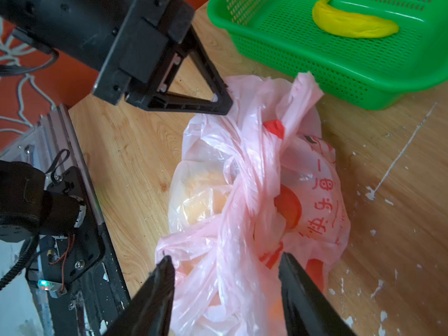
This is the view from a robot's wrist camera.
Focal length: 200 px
left-right and up-down from the tool axis to the knot @ 255,164: 2.4 centimeters right and 0.5 centimeters up
the knot @ 255,164 approach-axis distance ahead of gripper: 7.6 centimeters
